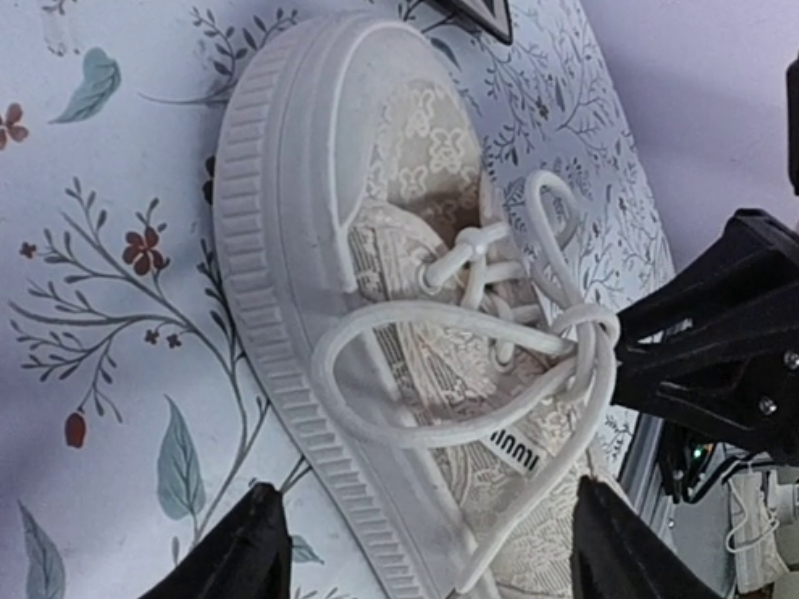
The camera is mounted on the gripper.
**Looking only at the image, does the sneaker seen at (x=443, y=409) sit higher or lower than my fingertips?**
Higher.

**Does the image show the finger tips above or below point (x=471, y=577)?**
Above.

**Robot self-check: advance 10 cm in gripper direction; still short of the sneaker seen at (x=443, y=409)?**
No.

